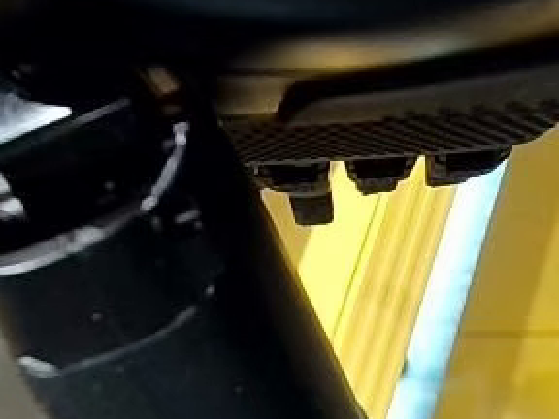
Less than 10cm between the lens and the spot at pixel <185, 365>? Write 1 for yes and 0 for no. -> 1
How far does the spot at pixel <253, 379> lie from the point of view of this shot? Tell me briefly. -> From the lens, the spot at pixel <253, 379> is about 6.3cm away.
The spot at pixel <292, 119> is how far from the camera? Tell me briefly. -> The range from the camera to the spot at pixel <292, 119> is 7.3cm.
